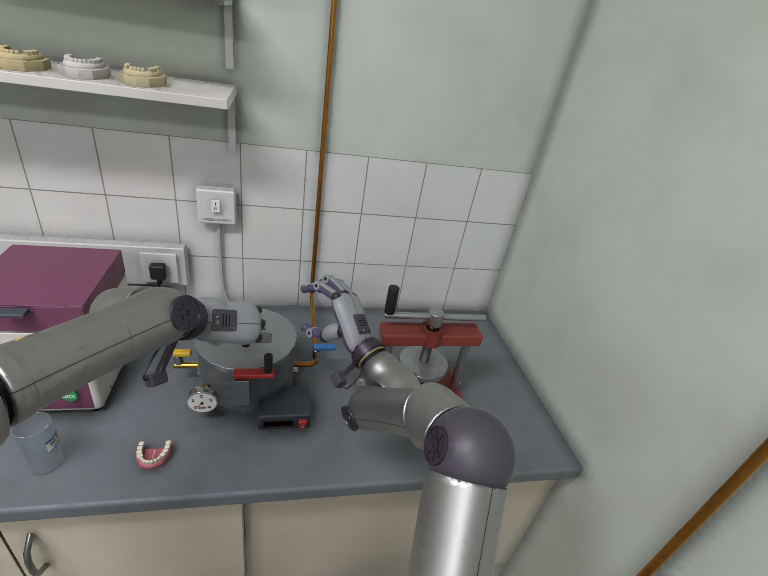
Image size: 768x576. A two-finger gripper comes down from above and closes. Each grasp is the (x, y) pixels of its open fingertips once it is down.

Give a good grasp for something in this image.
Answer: [[150, 472], [154, 445]]

